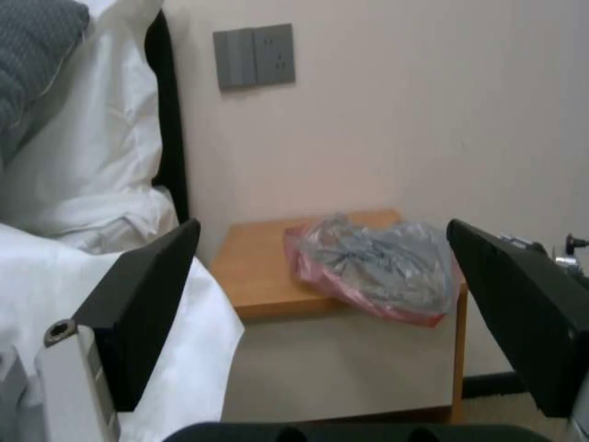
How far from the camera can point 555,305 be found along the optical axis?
7.2 cm

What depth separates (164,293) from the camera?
0.311 feet

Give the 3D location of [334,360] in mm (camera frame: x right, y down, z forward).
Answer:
(56, 146, 424)

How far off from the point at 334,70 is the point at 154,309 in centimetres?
65.3

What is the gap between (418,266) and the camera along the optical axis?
1.272 feet

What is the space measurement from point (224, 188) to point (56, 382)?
66.2cm

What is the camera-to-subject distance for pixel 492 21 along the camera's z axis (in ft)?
2.15

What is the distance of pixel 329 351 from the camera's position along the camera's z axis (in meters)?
0.42

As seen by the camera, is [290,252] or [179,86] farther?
[179,86]

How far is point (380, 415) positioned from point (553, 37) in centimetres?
72.5

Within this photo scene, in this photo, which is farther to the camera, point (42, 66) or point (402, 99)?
point (402, 99)

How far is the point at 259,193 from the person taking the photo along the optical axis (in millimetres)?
712

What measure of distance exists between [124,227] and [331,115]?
45.6 centimetres

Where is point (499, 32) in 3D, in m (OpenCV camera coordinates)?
(0.456, -0.316, 0.660)

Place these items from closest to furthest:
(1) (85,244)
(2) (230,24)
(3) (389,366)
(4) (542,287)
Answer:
(4) (542,287) → (1) (85,244) → (3) (389,366) → (2) (230,24)

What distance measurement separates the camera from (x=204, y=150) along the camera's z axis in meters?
0.69

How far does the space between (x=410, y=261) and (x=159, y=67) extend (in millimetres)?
552

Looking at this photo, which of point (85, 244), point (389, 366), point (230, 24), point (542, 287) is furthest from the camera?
point (230, 24)

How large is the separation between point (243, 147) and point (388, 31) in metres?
0.37

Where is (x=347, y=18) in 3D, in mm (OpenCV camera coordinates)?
(116, -332, 649)

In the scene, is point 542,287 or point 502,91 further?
point 502,91

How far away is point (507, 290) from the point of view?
88 millimetres

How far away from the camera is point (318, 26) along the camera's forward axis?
2.131 ft
